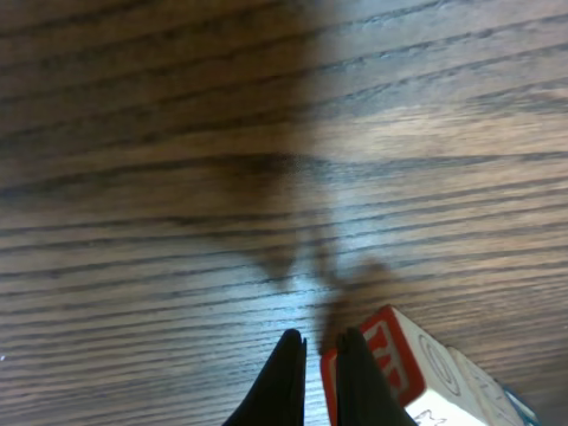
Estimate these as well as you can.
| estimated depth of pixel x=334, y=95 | 8 cm |
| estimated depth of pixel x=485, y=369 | 13 cm |
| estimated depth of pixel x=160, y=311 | 11 cm |
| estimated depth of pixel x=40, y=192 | 9 cm |
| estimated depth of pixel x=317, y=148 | 9 cm |
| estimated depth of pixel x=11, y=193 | 9 cm |
